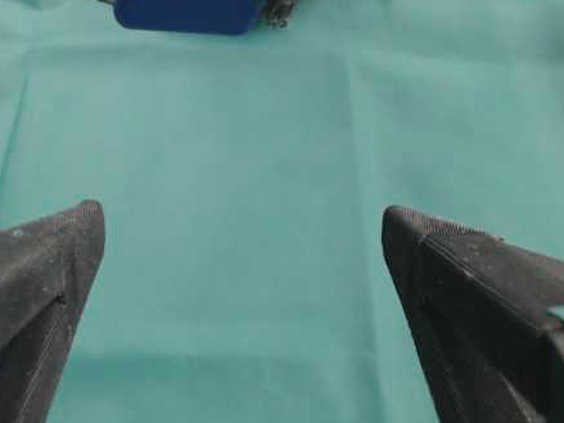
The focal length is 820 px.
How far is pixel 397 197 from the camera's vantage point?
54.4cm

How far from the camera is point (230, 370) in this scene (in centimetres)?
45.6

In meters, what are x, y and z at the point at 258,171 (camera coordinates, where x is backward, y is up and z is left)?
(-0.548, 0.027, 0.015)

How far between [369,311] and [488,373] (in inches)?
13.90

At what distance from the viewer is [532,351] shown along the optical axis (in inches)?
4.09

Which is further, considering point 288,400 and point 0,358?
point 288,400

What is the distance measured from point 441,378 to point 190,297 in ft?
1.165

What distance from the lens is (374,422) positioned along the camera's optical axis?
44.4 cm

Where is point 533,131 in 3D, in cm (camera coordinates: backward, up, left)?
(-59.2, 5.7, -17.9)

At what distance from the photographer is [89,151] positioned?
0.548 meters

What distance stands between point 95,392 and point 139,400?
0.080 feet

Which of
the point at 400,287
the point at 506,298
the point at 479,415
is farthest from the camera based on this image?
the point at 400,287

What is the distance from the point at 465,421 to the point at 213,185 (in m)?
0.418

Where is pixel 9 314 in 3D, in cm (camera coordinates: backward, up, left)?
(-11.1, -1.4, 3.7)

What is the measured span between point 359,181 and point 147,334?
0.582 ft

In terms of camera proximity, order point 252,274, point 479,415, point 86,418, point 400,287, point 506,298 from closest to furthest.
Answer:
1. point 506,298
2. point 479,415
3. point 400,287
4. point 86,418
5. point 252,274

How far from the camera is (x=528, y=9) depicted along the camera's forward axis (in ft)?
2.211

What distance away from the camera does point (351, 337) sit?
47.5cm

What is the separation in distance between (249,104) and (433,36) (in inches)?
6.54

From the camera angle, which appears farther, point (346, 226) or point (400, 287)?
point (346, 226)

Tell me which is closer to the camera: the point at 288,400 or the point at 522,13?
the point at 288,400

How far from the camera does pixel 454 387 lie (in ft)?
0.442

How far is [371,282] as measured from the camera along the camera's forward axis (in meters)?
0.500
